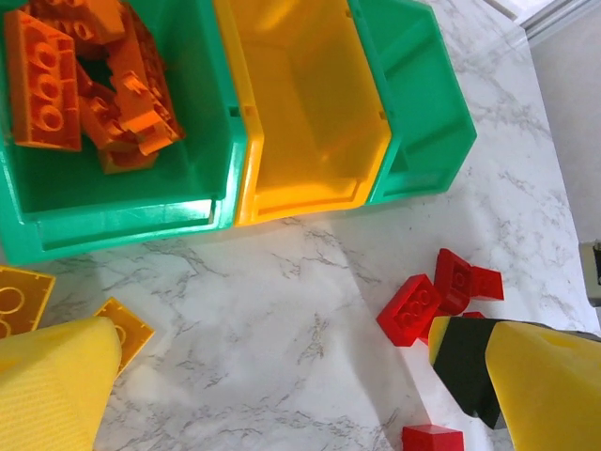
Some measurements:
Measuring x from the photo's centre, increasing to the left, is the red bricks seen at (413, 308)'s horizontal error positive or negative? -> Negative.
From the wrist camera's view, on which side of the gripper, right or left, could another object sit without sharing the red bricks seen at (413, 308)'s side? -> Left.
